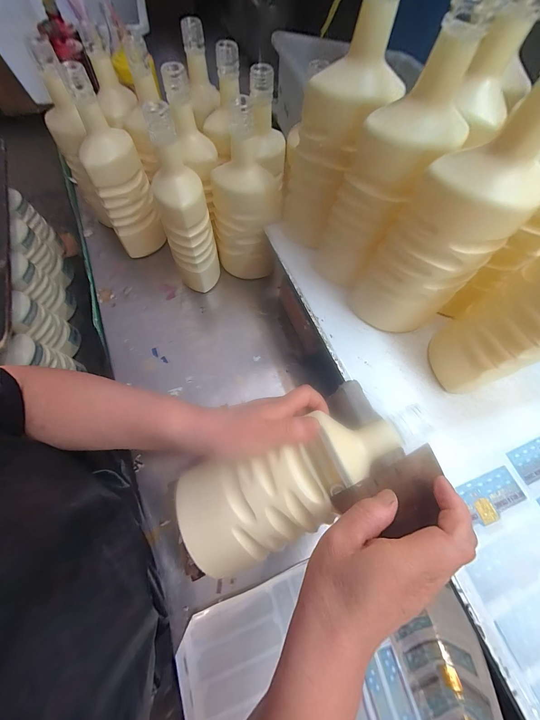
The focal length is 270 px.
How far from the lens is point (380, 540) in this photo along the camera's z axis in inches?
7.04

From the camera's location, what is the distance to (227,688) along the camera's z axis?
0.29 metres

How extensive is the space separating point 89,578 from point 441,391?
384 mm

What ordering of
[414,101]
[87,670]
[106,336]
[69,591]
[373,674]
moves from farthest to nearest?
[106,336] → [373,674] → [414,101] → [69,591] → [87,670]

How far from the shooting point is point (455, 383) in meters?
0.30

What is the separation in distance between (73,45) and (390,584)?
2.684 ft

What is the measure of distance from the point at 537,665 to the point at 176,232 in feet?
1.90

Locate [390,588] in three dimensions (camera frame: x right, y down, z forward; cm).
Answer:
(7.4, 14.0, 16.3)

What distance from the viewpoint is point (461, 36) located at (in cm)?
18.3

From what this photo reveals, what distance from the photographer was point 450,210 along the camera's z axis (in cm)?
21.3

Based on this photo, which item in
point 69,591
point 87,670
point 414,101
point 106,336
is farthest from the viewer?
point 106,336

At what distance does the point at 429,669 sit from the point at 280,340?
17.76 inches

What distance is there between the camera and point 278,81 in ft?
2.05

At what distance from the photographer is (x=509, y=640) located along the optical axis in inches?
8.54

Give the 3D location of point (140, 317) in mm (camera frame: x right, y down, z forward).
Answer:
(-228, -76, 471)

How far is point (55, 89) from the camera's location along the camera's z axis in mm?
348

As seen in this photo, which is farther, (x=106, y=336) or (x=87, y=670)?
(x=106, y=336)

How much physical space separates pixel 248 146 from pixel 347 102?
0.13 m

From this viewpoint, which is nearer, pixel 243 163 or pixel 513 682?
pixel 513 682

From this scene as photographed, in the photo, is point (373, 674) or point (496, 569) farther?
point (373, 674)

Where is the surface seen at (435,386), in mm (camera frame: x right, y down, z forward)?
(196, 32, 317)

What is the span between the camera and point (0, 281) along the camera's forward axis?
17.35 inches

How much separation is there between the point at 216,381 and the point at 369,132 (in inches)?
13.91
